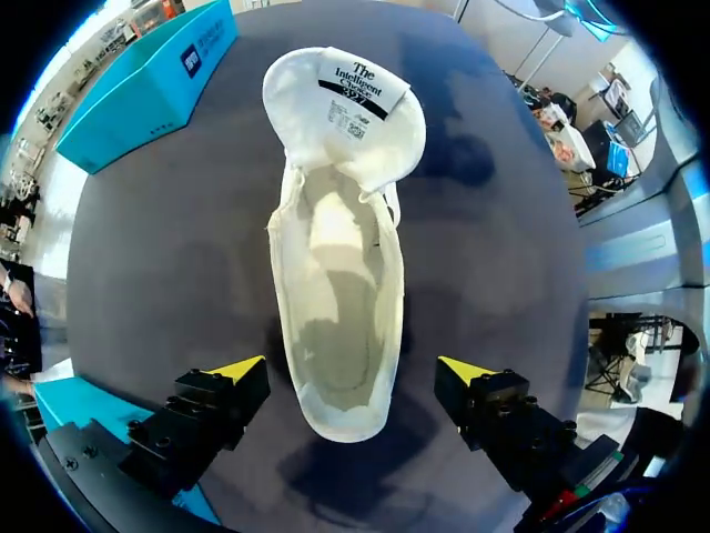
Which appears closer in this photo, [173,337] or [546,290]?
[173,337]

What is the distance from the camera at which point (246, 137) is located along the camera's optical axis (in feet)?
0.787

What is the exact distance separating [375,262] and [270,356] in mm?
136

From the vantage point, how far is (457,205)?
0.243 meters

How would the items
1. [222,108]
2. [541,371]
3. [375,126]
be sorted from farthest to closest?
[222,108] → [541,371] → [375,126]

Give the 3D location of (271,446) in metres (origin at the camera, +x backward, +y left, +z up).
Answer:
(-0.191, 0.088, -0.189)

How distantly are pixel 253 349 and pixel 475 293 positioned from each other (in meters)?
0.237

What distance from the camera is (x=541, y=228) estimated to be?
0.252 meters

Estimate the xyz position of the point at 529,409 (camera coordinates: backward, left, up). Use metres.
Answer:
(-0.048, -0.055, -0.043)

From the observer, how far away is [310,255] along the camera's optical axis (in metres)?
0.215

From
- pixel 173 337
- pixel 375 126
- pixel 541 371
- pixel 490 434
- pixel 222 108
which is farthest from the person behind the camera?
pixel 222 108

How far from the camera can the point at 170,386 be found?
0.190 m

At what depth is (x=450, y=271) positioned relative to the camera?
0.758 ft

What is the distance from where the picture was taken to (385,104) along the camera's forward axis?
77 millimetres

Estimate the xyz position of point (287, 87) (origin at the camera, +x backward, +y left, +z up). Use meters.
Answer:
(-0.074, 0.028, 0.079)

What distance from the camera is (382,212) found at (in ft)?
0.420

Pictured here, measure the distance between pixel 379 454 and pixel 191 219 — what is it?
13.35 inches

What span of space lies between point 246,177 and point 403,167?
208 mm

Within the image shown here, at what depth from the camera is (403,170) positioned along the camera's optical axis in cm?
9.3

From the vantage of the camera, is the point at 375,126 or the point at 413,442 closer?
the point at 375,126

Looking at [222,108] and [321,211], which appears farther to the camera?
[222,108]

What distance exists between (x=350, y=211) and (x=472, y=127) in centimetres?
24.4

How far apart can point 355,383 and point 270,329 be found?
0.097 metres
